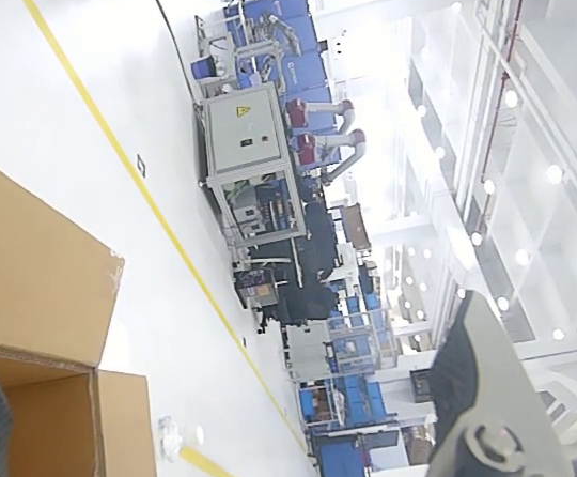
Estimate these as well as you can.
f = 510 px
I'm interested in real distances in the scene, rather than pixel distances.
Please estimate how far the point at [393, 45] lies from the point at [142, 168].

5.41 m

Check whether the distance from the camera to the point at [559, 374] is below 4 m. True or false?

false

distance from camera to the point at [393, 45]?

7.48 m

